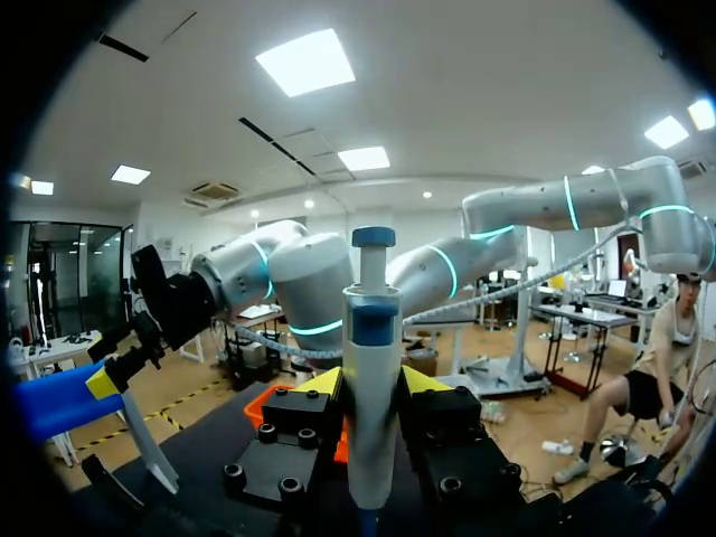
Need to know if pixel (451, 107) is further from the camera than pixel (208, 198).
No
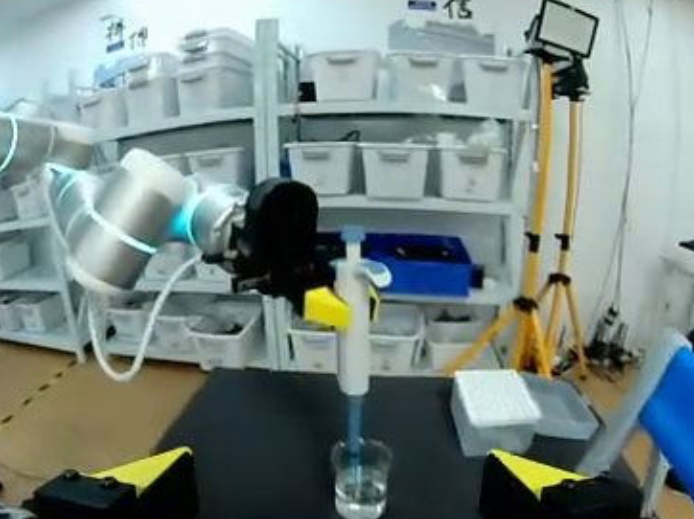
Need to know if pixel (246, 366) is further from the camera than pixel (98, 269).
Yes
